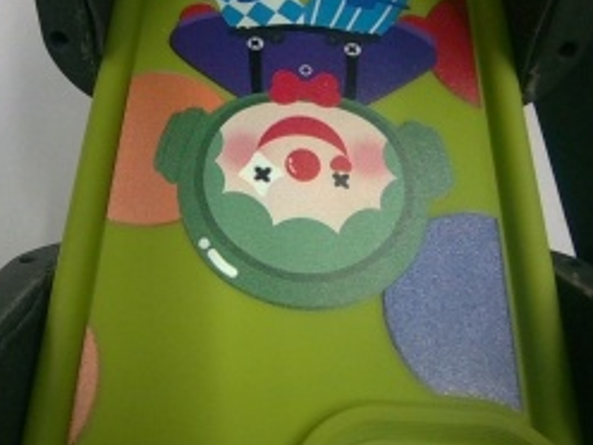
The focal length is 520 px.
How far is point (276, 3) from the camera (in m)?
0.093
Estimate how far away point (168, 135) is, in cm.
8.3
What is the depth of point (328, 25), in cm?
9.1
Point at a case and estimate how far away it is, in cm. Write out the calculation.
Location: (300, 309)
Edge pixels: (65, 236), (543, 236)
Apparent size = 543 - 65 = 478 px
True size: about 6.9 cm
Distance = focal length * true size / apparent size = 520 * 6.9 / 478 = 7.5 cm
